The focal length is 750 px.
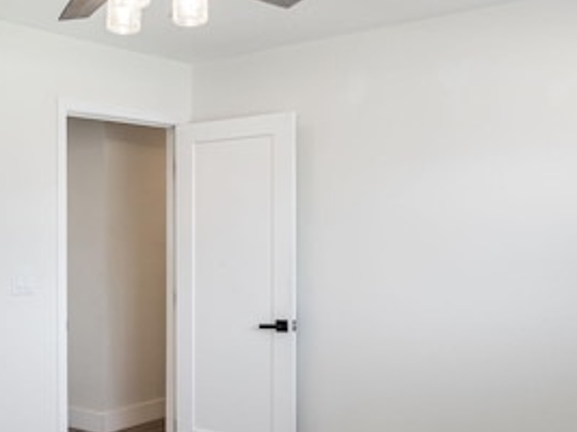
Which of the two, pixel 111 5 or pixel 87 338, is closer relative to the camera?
pixel 111 5

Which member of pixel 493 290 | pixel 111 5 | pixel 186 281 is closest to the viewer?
pixel 111 5

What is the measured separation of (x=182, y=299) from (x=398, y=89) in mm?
1699

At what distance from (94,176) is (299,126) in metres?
1.87

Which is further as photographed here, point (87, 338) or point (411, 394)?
point (87, 338)

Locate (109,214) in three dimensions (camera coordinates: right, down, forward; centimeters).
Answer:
(-132, -1, 536)

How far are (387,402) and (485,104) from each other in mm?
1548

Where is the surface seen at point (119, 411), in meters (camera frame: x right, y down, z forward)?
(-1.24, 1.45, 5.36)

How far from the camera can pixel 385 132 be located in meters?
3.99

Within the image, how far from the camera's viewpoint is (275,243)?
163 inches

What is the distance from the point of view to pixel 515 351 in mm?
3636

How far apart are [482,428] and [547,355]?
0.46 m

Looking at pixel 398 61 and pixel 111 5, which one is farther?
pixel 398 61

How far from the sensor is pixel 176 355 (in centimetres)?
445

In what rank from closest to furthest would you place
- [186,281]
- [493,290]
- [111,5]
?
[111,5] → [493,290] → [186,281]

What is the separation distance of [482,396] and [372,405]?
0.56 meters

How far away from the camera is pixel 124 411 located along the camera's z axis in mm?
5395

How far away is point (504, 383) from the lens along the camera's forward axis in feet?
12.0

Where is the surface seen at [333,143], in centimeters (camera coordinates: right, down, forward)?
(23, -39, 414)

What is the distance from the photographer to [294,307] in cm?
410

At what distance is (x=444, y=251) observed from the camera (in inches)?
150

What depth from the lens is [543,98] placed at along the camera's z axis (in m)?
3.62

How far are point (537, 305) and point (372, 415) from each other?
1.00m
